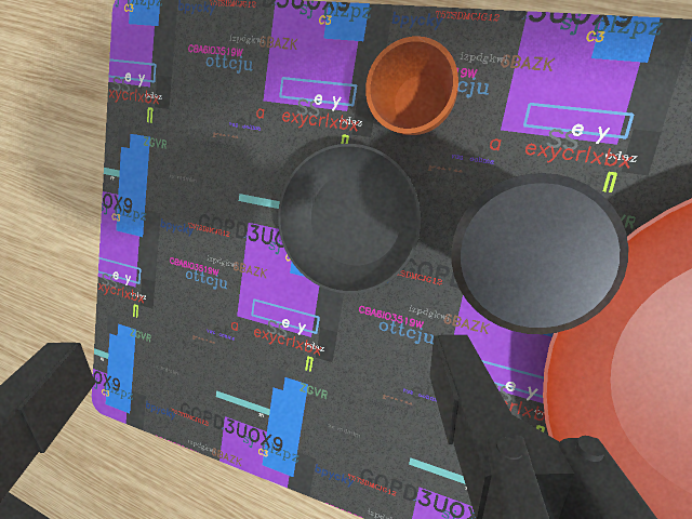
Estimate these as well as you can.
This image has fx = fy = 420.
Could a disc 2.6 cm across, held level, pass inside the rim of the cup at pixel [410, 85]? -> yes
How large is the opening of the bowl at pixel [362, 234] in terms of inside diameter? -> 9.9 cm
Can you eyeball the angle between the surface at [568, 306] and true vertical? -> 90°
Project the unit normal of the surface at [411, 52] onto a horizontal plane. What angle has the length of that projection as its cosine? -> 7°
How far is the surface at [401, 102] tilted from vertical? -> 89°
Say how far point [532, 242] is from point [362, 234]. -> 15.4 cm
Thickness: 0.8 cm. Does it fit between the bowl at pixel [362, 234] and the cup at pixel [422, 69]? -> yes
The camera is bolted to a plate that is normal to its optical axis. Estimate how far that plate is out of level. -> 19°
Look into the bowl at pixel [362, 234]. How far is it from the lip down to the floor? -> 2.2 cm
